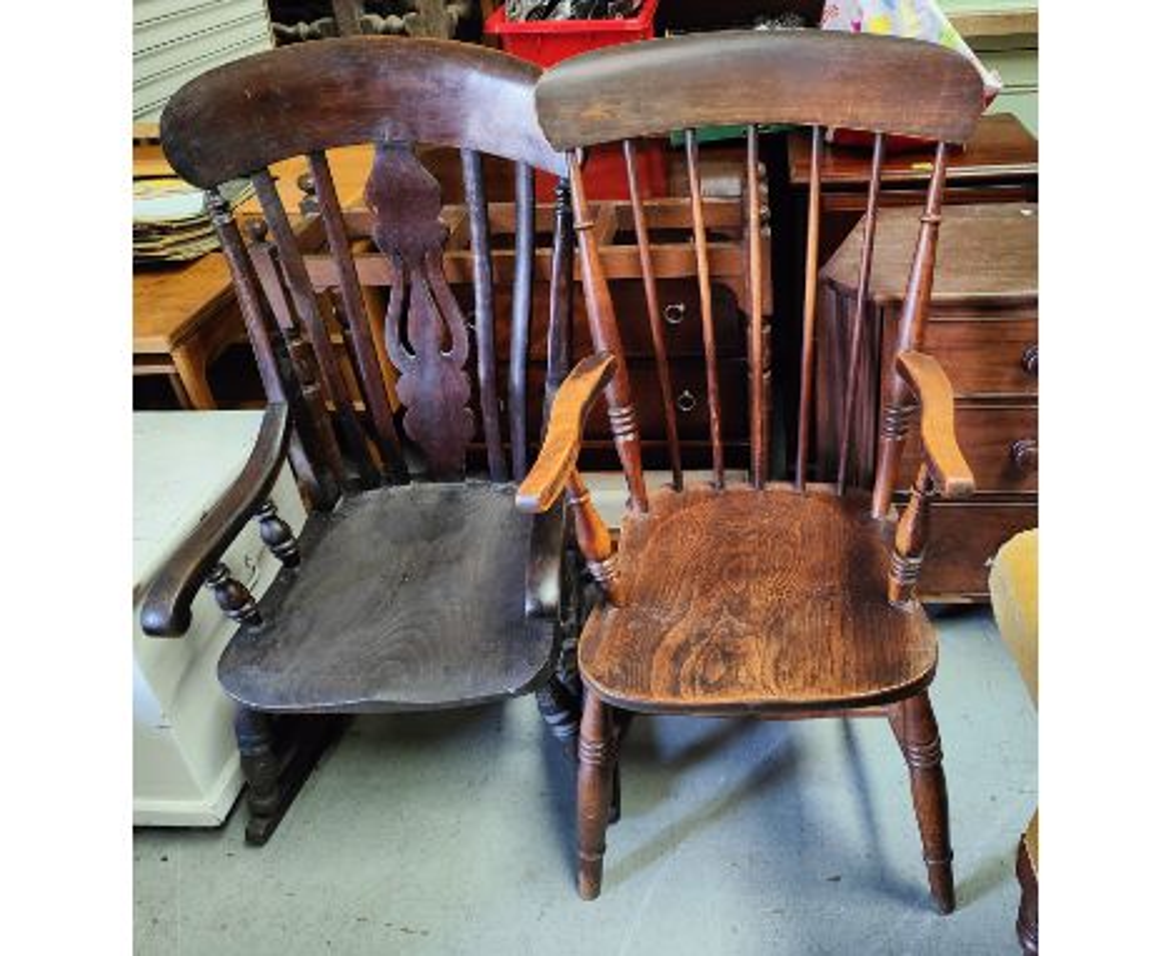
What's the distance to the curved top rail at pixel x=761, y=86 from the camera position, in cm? About 179.9 cm from the camera.
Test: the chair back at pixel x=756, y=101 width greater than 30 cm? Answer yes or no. yes
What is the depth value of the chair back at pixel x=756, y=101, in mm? That's 1809 mm.
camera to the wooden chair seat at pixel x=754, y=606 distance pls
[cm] It's about 182.5 cm away.
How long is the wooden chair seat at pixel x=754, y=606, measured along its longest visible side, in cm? Roughly 41.4 cm at its longest.
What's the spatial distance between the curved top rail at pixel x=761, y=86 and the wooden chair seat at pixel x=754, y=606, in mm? roughly 651 mm
